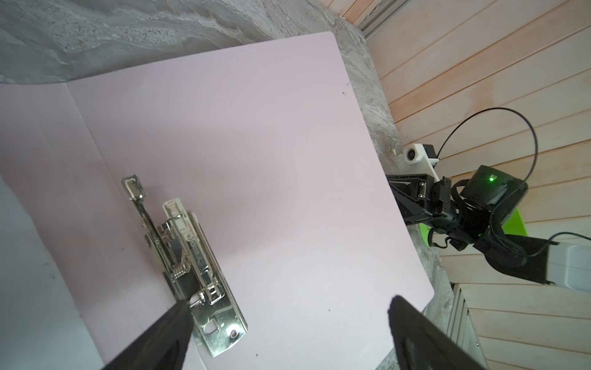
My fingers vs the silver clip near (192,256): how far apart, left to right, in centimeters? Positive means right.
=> -6.3
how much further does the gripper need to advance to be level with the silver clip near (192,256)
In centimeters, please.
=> 4.4
